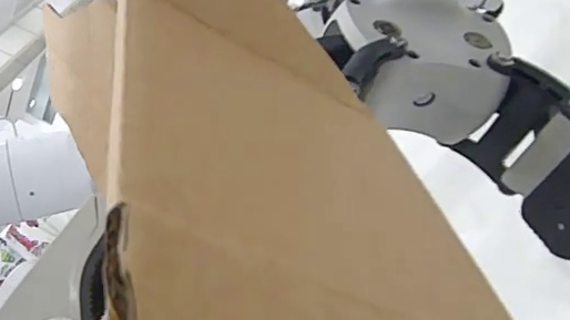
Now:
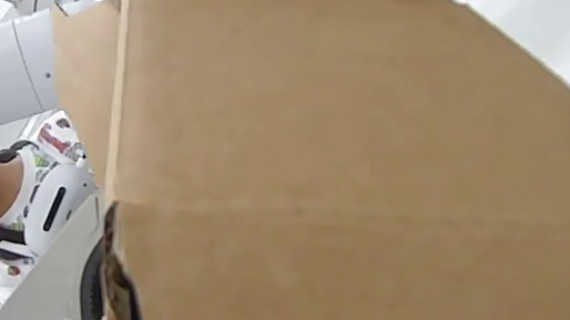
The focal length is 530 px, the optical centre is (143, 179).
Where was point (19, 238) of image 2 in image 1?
out of view
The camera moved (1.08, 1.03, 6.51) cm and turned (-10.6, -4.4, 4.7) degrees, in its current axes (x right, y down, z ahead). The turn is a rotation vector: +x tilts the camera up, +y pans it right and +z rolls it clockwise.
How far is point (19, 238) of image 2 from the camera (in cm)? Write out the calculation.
Same point in image 1: out of view, so can't triangulate
Estimated depth ≈ 91.8 cm
